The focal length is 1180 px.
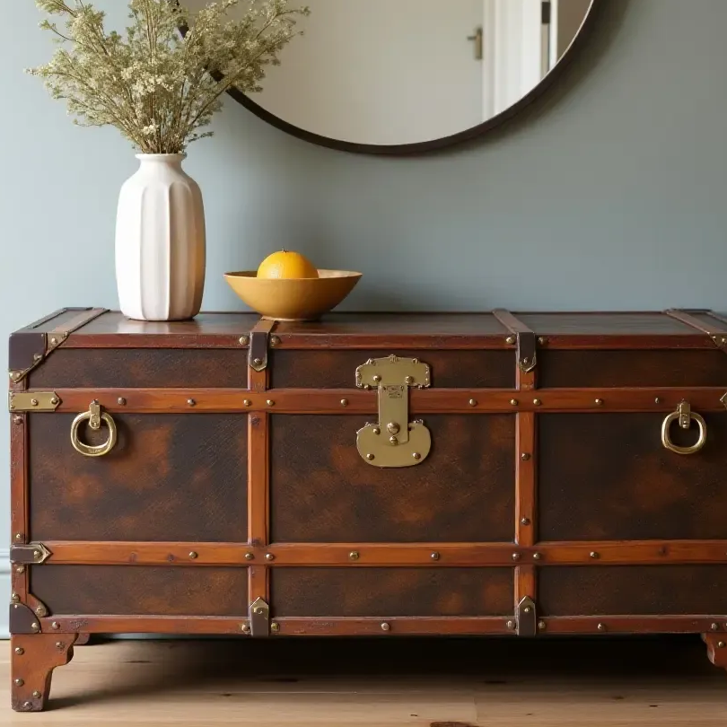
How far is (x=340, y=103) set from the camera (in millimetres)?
2551

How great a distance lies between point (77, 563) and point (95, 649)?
46 centimetres

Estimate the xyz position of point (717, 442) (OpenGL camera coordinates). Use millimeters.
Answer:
(659, -148, -2194)

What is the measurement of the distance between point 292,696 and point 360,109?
1.23 m

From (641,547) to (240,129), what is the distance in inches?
48.1

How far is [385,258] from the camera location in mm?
2621

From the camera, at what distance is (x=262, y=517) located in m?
2.19

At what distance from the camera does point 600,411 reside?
2185 millimetres

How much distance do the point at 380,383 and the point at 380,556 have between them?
1.05 feet

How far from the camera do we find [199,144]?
102 inches

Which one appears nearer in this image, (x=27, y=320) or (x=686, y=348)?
(x=686, y=348)

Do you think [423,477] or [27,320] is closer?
[423,477]

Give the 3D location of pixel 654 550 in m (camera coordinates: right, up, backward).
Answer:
(0.54, -0.35, -2.19)

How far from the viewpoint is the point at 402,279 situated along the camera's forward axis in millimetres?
2623

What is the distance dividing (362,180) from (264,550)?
87cm

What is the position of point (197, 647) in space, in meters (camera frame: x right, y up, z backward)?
(-0.36, -0.62, -2.61)

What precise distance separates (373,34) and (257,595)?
1203 mm

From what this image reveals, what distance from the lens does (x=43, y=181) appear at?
102 inches

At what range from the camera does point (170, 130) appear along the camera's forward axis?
7.71 feet

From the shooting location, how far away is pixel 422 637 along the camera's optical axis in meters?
2.68

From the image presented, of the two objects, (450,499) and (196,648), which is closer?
(450,499)
